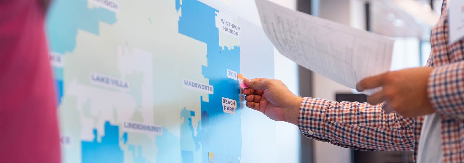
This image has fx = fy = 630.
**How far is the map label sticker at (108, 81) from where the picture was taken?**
144.1 cm.

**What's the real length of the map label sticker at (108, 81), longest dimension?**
Probably 9.0 cm.

